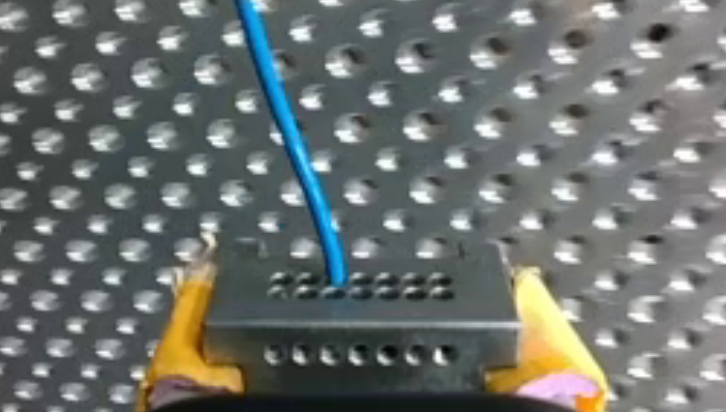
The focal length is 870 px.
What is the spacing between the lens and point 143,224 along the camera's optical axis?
0.282 m

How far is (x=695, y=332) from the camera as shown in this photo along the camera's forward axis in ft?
0.841

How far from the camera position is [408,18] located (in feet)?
0.756

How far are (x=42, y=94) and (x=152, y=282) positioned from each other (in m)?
0.071

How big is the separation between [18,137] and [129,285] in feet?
0.198

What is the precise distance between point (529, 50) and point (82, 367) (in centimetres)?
19.7

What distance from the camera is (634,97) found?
8.94 inches

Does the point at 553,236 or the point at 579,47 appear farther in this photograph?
the point at 553,236

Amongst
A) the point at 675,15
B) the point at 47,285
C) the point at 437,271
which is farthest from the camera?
the point at 47,285

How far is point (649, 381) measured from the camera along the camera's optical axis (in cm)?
26.7

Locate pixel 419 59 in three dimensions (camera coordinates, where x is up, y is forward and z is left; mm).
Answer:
(40, 235, -15)

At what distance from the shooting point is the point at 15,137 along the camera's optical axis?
0.276 metres

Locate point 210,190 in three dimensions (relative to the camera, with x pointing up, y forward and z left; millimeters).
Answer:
(5, 269, 47)

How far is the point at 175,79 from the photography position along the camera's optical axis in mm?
254

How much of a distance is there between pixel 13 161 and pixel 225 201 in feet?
0.237

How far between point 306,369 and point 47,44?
0.597 feet

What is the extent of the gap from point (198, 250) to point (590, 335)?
125 millimetres

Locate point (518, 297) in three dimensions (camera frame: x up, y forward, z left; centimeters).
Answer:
(-1.3, 12.5, -2.2)

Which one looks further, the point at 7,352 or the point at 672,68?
the point at 7,352

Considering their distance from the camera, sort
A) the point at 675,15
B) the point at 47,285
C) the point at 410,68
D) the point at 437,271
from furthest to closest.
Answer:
the point at 47,285 → the point at 410,68 → the point at 675,15 → the point at 437,271

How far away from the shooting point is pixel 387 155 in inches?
9.87

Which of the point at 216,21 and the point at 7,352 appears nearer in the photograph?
the point at 216,21

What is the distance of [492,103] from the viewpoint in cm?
23.6
